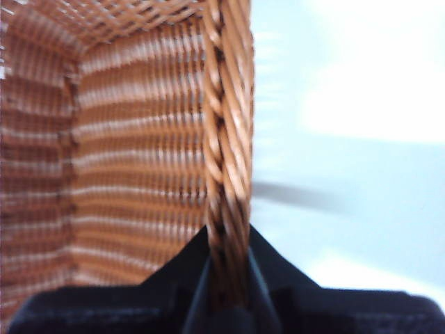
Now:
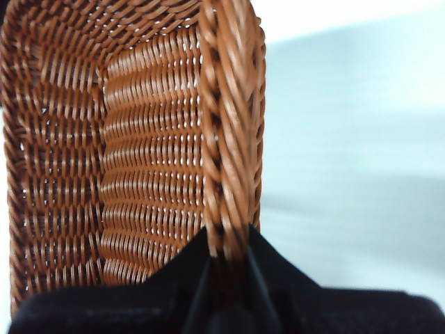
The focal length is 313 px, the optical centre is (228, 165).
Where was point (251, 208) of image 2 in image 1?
moved
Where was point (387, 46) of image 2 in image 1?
out of view
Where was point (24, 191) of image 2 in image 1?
out of view
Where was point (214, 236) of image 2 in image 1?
moved
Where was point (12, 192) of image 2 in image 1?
out of view
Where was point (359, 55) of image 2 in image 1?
out of view
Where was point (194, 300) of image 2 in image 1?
on the gripper
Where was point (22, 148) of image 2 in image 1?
out of view
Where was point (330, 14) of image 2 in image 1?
out of view
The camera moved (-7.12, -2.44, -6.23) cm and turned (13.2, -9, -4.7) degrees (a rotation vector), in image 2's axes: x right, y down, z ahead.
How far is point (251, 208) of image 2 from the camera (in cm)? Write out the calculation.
Same point in image 1: it moved, so can't triangulate
Depth ≈ 10.9 cm
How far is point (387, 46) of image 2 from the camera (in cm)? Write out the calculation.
Same point in image 1: out of view, so can't triangulate
Depth ≈ 28.7 cm
